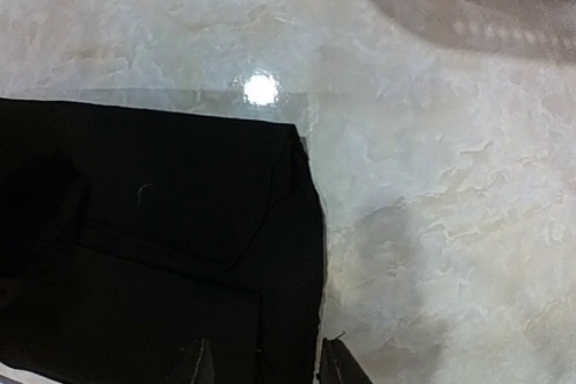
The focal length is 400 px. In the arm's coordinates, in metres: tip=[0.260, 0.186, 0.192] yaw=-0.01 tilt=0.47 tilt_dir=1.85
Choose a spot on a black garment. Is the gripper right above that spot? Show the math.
Black garment: at (158, 231)
Going straight down, the gripper lands at: (300, 237)
Offset right in the picture: about -0.102 m
Offset up in the picture: about 0.002 m
Picture right, in the arm's axes = (cos(yaw), sin(yaw)) = (cos(-0.01), sin(-0.01)) = (1.000, -0.010)
Picture up, in the arm's axes = (-sin(yaw), cos(yaw)) = (0.010, 1.000)
Move = offset right * picture right + offset up * picture up = -0.102 * (1.000, -0.010) + 0.002 * (0.010, 1.000) = (-0.102, 0.003) m
New position = tip + move = (0.260, 0.186) + (-0.102, 0.003) = (0.158, 0.189) m
Distance to move = sqrt((-0.102)^2 + 0.003^2) = 0.102 m
Lined up (within 0.02 m)? 0.102 >= 0.02, so no
